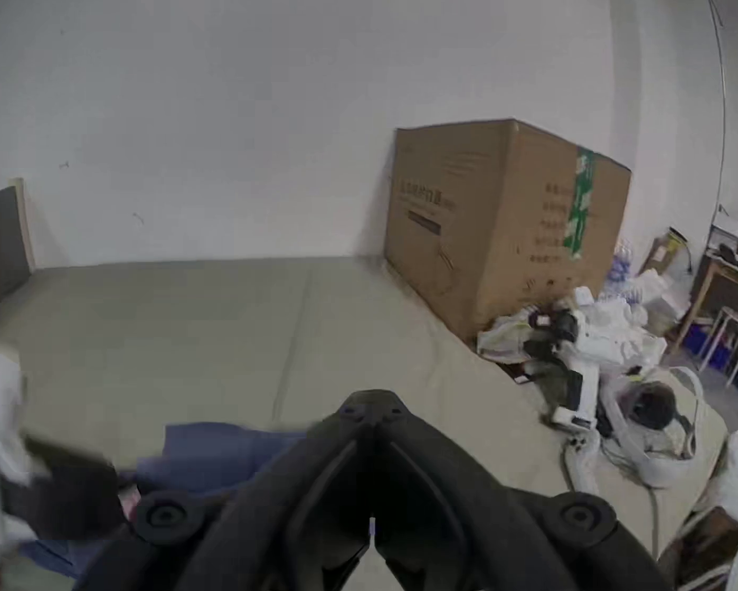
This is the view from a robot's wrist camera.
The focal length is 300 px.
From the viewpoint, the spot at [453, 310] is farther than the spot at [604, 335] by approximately 11 inches.
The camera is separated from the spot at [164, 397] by 16 inches.
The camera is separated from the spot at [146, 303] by 25 inches.
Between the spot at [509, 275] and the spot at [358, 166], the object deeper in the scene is the spot at [358, 166].
